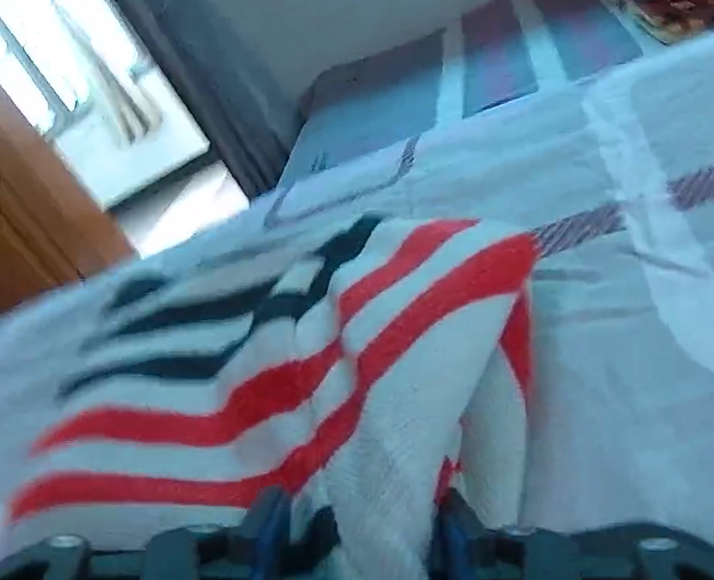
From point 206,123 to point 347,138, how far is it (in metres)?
0.751

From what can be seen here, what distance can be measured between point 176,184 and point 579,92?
3.658 m

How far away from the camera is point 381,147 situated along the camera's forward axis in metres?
1.220

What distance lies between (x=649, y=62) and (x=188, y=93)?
169.3 cm

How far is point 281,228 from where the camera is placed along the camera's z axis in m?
0.424

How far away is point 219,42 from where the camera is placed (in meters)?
1.731

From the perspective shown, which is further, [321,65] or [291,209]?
[321,65]

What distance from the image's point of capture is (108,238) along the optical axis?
2.483 m

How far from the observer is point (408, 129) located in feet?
4.003

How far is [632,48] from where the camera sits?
1.052 meters

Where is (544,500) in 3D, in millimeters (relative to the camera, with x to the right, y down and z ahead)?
(57, 63, 179)

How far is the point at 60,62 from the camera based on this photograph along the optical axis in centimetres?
345.9

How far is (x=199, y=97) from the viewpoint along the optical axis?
1817 millimetres

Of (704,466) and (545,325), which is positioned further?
(545,325)

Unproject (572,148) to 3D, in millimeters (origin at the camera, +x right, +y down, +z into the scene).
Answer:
(115, -79, 327)

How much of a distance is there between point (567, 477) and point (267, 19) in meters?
1.832

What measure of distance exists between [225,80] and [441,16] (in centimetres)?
64.0

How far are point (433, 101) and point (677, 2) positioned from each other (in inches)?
21.29

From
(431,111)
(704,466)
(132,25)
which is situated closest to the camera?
(704,466)

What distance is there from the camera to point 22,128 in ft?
7.325

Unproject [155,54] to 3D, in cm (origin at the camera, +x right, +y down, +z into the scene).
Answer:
(-60.2, -72.0, 176.8)

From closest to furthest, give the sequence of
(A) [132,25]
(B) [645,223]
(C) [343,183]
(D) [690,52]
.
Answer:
(B) [645,223], (D) [690,52], (C) [343,183], (A) [132,25]

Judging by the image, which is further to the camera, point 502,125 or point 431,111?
point 431,111
